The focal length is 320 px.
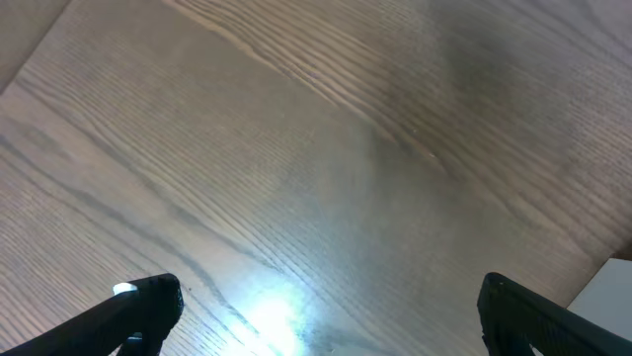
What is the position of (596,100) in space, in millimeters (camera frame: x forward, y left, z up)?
(331, -292, 82)

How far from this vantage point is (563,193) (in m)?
0.324

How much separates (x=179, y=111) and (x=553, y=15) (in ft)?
1.428

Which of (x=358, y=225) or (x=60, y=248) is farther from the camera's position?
(x=60, y=248)

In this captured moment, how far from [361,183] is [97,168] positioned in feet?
1.039

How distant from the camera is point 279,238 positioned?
0.349m

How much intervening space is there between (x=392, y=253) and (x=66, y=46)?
0.480 meters

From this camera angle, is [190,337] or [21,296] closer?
[190,337]

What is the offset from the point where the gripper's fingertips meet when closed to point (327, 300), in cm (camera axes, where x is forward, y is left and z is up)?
(24.1, -1.1, -9.4)

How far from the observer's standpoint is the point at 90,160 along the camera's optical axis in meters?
0.386

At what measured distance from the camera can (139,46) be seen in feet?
1.306

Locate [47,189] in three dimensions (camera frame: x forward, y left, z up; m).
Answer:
(0.389, 0.331, -0.013)

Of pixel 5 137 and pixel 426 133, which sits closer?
pixel 426 133

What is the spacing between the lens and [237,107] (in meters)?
0.373

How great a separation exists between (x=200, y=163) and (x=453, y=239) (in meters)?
0.290

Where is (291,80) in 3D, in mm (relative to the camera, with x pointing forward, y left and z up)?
(370, 30, 113)

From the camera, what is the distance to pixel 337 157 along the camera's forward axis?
0.354m

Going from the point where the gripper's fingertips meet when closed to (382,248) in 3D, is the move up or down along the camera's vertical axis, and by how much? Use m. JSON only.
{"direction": "down", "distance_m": 0.040}

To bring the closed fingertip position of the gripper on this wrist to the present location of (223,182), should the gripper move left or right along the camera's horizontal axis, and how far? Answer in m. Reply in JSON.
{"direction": "left", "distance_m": 0.105}

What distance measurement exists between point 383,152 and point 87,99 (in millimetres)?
370

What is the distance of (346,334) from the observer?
1.085 ft

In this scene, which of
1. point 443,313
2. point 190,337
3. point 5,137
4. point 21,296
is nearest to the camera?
point 443,313

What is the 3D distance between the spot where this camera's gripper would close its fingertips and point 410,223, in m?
0.261

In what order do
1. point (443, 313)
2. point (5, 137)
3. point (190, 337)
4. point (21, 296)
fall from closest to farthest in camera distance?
point (443, 313)
point (190, 337)
point (21, 296)
point (5, 137)

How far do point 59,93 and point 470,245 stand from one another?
20.55 inches

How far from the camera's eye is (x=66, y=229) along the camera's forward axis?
379 mm

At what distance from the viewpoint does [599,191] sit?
32.1cm
